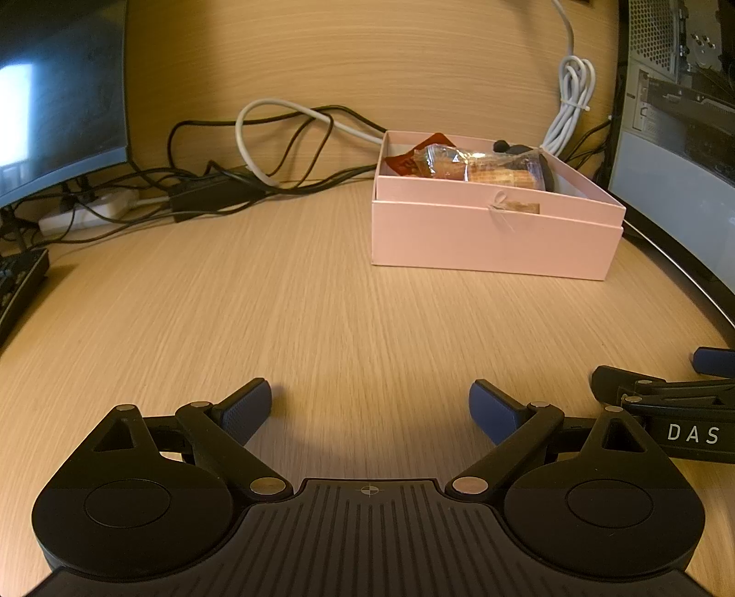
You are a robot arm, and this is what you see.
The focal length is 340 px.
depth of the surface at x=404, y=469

126 mm.

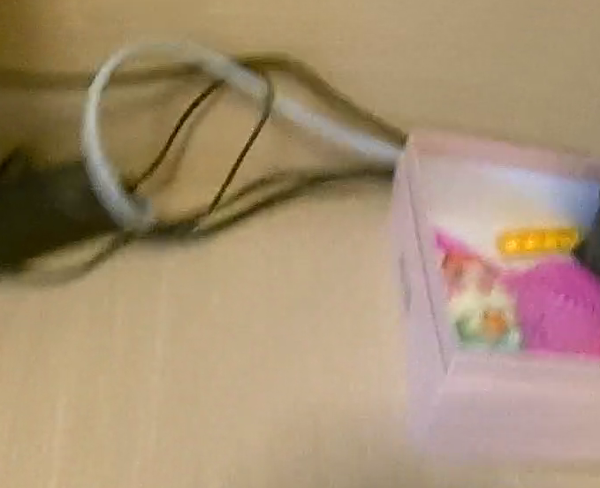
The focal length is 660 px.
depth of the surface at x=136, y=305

340 mm.

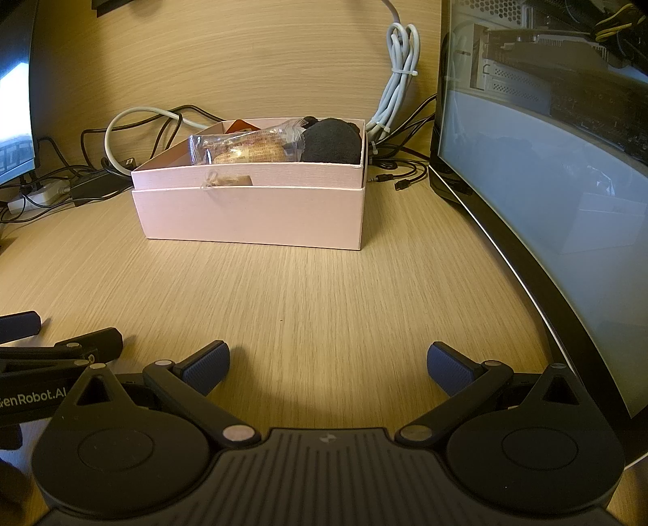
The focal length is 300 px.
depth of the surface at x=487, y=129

210 mm.

